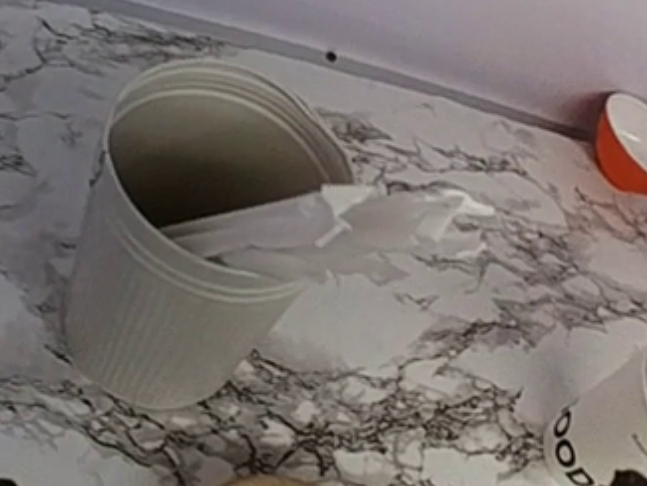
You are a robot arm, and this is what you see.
Operator: Find the depth of pixel (466, 4).
Robot: 55.5 cm.
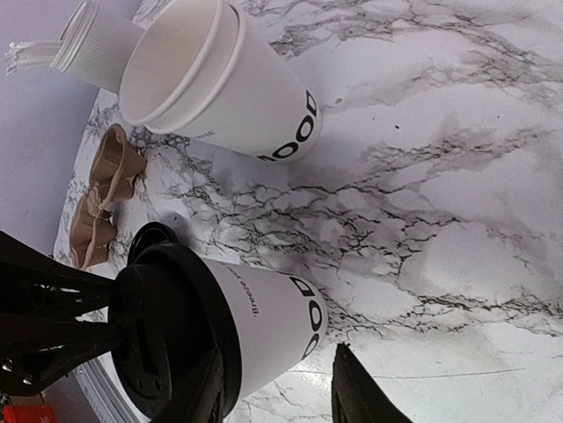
Operator: Find the depth of pixel (297, 316).
Robot: 15.2 cm.
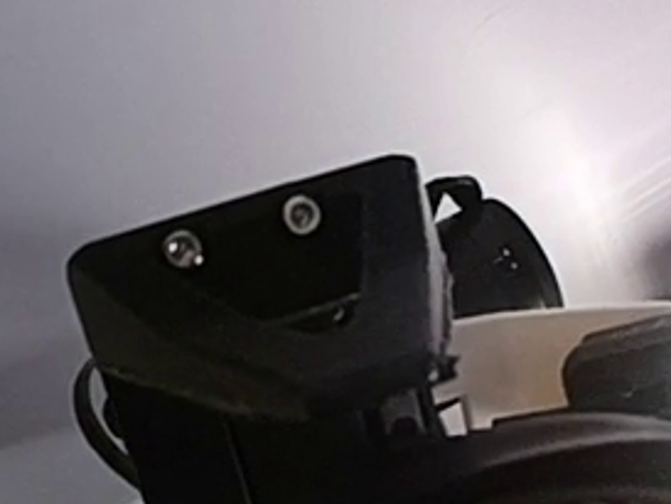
Operator: Find the depth of pixel (126, 419).
Robot: 15.0 cm.
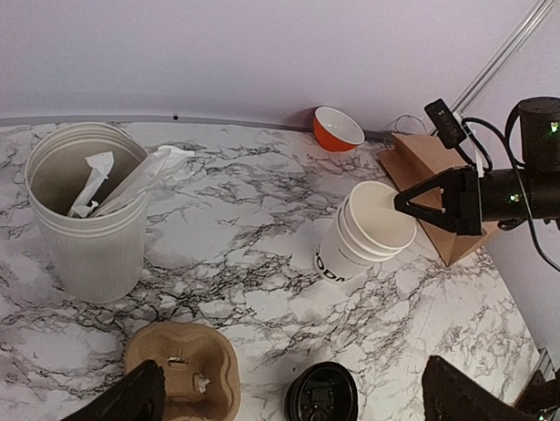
Operator: Find the depth of pixel (420, 250).
Robot: 56.2 cm.
